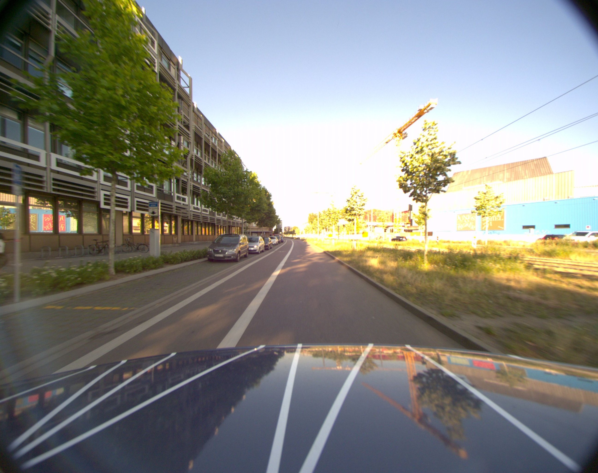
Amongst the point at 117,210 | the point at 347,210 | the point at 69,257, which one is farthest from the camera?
the point at 347,210

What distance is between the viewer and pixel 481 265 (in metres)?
7.70

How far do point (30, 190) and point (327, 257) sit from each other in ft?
52.4

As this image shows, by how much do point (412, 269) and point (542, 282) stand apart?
3.58 metres

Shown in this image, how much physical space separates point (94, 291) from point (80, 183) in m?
10.2

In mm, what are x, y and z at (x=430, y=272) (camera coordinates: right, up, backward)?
(5138, -1311, -8287)

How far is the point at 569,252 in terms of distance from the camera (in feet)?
37.6

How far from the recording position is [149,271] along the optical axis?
870 cm

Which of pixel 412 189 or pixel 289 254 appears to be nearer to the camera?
pixel 412 189

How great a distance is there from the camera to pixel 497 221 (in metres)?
48.4

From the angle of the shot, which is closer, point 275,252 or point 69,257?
point 69,257

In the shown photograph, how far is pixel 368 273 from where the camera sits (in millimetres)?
8335

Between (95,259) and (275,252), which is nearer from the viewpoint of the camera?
(95,259)

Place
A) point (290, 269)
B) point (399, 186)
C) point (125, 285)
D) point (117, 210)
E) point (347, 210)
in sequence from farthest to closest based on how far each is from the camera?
1. point (347, 210)
2. point (117, 210)
3. point (290, 269)
4. point (399, 186)
5. point (125, 285)

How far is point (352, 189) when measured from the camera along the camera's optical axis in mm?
18883

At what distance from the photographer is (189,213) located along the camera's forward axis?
75.4ft

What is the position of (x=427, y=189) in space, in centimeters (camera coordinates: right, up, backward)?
(517, 202, -854)

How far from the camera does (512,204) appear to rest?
177 ft

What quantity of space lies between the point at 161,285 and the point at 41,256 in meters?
9.44

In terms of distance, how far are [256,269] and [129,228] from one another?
43.6ft

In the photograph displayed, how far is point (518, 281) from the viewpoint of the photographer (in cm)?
666

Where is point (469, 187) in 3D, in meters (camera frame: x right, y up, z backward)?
(59.17, 17.93, -73.36)

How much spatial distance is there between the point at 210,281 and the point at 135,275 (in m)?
2.84
